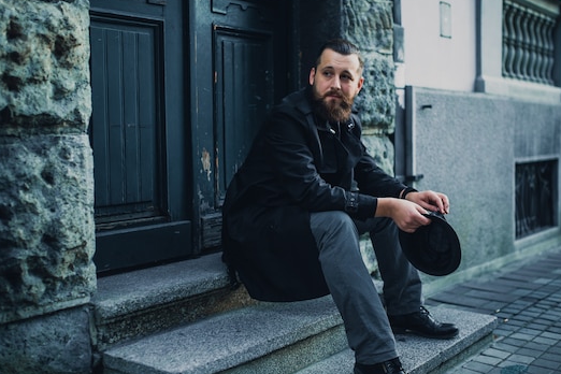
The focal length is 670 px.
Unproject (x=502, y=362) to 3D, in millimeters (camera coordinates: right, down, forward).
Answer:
(1204, 953, 3640)

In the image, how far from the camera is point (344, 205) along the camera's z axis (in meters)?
3.05

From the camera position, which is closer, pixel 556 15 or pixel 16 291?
pixel 16 291

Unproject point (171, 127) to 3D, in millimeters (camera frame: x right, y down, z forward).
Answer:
(-608, -333, 3746)

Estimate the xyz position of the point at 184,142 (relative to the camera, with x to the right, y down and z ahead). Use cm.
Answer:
(-55, -25, 383)

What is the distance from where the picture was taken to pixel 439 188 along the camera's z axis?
204 inches

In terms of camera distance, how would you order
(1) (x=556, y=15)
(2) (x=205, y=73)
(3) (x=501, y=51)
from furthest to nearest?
(1) (x=556, y=15)
(3) (x=501, y=51)
(2) (x=205, y=73)

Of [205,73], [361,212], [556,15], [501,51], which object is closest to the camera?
[361,212]

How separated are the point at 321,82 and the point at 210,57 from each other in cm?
94

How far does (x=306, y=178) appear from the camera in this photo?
3.04 meters

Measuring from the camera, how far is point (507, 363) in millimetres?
3622

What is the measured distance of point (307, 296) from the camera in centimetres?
322

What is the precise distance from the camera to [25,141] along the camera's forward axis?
2603 millimetres

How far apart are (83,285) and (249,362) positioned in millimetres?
776

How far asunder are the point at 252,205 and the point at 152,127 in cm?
80

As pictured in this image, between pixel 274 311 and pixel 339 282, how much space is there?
2.29ft

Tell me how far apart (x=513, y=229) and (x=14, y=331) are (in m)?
4.91

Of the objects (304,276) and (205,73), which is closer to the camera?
(304,276)

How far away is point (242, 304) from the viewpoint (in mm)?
3566

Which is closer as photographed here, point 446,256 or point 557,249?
point 446,256

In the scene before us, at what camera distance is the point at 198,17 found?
3877mm

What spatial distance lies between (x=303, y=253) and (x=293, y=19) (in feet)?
6.30

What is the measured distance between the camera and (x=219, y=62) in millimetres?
4044
